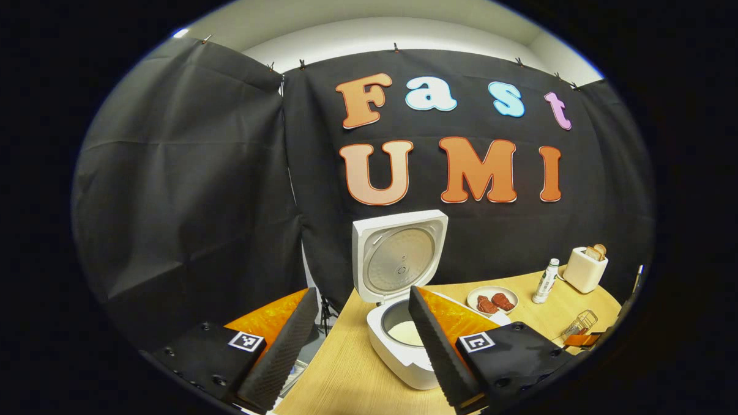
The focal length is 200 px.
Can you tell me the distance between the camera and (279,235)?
2.568 ft

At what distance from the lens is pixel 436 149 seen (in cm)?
72.7

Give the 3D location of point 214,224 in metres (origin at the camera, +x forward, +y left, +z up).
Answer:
(0.489, 0.502, -0.062)

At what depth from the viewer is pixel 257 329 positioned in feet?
0.240

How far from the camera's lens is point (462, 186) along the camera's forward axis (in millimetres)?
718

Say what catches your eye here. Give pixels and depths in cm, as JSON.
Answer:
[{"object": "plate", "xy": [492, 301], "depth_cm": 50.9}, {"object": "white rice cooker", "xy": [400, 355], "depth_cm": 25.3}]

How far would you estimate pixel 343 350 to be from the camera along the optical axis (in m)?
0.393

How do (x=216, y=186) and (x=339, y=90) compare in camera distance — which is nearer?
(x=216, y=186)

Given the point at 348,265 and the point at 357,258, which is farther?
the point at 348,265

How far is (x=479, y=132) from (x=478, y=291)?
716 mm

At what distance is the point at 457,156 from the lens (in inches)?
27.85

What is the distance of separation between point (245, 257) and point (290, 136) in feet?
2.113

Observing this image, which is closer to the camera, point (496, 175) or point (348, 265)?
point (496, 175)

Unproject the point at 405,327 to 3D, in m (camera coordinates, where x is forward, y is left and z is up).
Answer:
(0.415, -0.099, -0.357)

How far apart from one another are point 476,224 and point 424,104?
0.617 meters

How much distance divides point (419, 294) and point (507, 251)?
0.827m

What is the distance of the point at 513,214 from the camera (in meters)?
0.673

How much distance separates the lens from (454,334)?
73 millimetres
